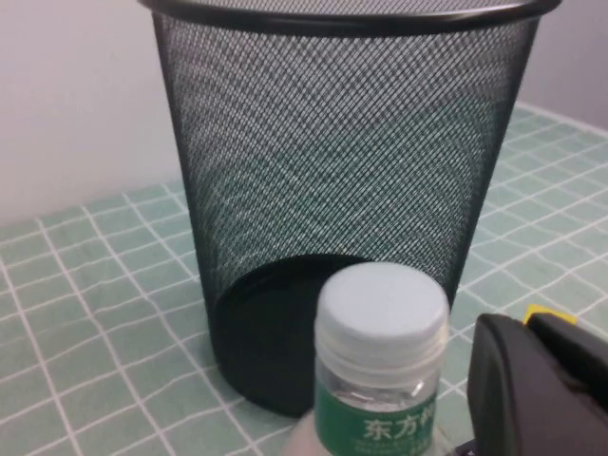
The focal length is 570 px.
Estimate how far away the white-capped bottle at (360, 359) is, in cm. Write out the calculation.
Actual size ≈ 3.7 cm
Edge pixels: (316, 357), (442, 363)
Size in the image = √((442 − 316)² + (363 − 357)²) = 126 px
Depth = focal length × actual size ÷ size in the image = 570 × 3.7 ÷ 126 = 16.7 cm
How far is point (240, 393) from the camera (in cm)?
39.4
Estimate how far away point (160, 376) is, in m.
0.414
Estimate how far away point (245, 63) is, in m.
0.256
